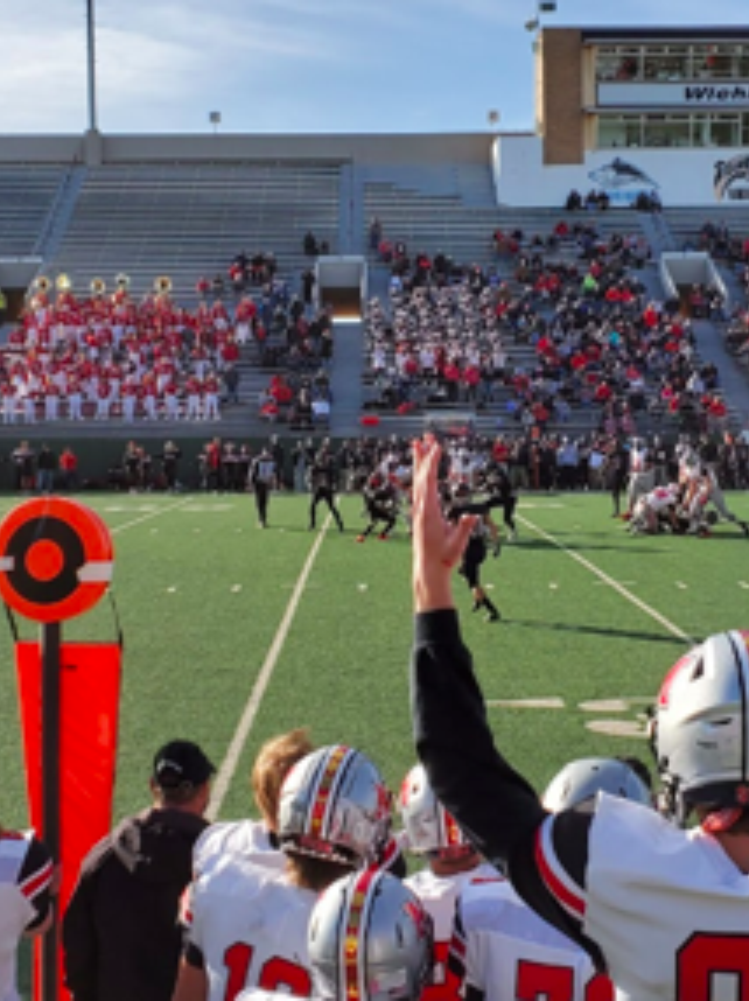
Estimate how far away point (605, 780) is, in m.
3.62
